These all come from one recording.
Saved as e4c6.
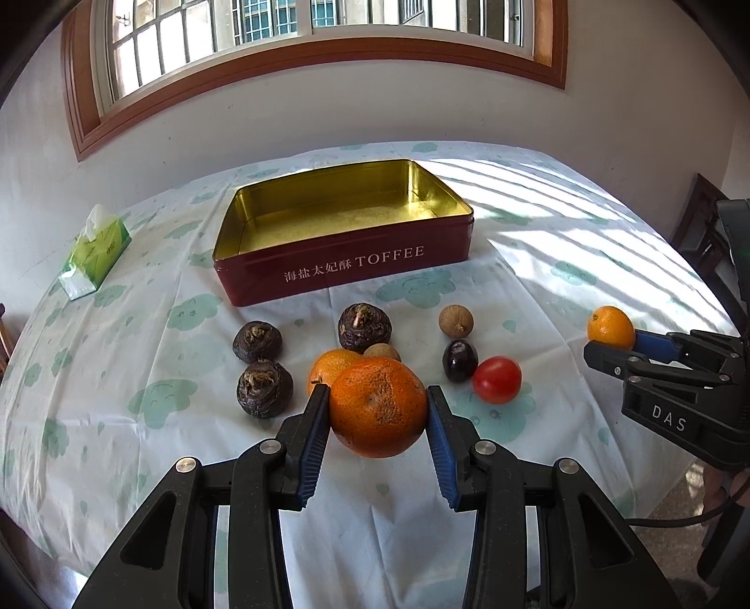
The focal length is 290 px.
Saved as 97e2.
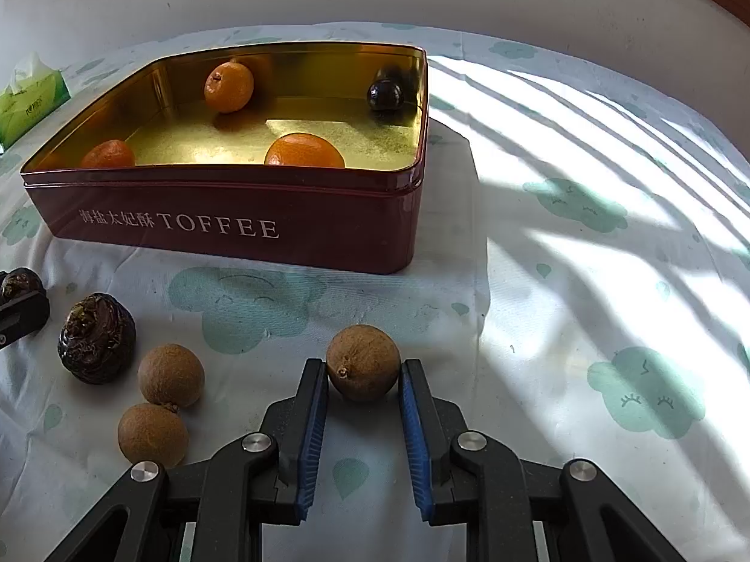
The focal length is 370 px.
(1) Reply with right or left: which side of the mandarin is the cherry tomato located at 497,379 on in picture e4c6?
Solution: right
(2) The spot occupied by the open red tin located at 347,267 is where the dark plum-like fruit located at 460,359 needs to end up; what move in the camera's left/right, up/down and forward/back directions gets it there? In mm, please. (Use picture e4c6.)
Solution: left by 76 millimetres, up by 68 millimetres, forward by 68 millimetres
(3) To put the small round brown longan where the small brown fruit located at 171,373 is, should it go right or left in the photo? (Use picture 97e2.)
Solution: left
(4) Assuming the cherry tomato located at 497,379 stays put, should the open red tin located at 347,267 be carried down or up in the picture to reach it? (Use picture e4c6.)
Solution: down
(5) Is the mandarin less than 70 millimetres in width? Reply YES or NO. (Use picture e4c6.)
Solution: YES
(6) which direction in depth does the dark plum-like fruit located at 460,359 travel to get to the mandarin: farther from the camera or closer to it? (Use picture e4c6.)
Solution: closer
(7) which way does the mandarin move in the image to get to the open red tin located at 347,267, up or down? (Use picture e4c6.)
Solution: up
